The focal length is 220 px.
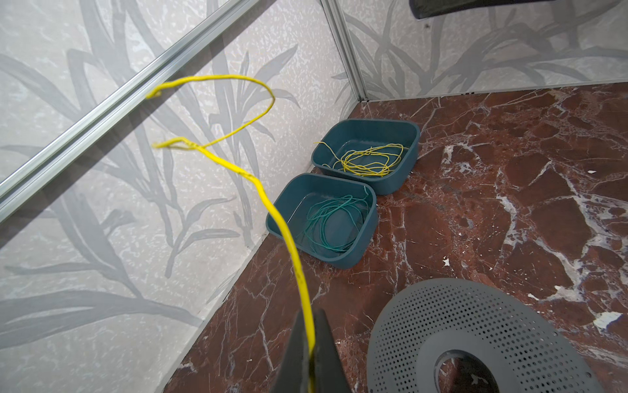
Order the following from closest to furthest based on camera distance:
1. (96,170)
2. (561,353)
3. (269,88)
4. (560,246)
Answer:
1. (561,353)
2. (560,246)
3. (96,170)
4. (269,88)

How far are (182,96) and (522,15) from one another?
0.70m

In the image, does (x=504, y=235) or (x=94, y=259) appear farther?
(x=94, y=259)

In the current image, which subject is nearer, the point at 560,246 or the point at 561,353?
the point at 561,353

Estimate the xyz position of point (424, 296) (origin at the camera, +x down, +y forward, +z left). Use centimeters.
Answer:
(11.9, 28.0, -14.1)

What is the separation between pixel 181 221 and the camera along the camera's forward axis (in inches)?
18.63

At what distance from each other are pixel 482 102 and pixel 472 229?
0.31 meters

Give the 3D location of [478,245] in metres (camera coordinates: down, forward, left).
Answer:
(0.073, 0.344, -0.258)

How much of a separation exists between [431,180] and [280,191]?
1.277ft

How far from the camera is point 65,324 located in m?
0.37

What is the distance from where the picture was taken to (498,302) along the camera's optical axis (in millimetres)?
244

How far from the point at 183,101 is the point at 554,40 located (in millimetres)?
757

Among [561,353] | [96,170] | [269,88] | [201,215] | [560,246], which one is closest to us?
[561,353]

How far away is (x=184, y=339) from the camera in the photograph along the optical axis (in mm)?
520

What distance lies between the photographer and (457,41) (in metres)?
0.54

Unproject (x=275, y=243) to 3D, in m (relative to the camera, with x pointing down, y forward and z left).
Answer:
(0.111, 0.554, 0.095)

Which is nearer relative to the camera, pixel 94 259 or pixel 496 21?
pixel 94 259

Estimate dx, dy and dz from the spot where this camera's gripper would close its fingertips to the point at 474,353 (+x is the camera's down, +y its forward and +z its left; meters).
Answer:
(0.103, 0.137, -0.170)

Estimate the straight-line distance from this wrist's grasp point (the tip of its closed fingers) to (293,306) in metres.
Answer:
0.37

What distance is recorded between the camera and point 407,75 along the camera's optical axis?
667mm

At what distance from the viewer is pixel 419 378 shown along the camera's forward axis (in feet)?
0.78

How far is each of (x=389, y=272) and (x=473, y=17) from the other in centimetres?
55.1

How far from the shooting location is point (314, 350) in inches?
2.82

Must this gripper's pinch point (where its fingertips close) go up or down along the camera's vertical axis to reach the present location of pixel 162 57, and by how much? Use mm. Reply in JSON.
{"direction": "up", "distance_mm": 266}

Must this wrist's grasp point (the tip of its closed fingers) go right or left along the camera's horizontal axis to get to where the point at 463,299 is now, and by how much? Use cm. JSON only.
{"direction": "right", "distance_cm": 17.8}

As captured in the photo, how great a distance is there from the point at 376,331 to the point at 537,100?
1.714 feet

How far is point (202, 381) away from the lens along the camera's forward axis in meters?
0.43
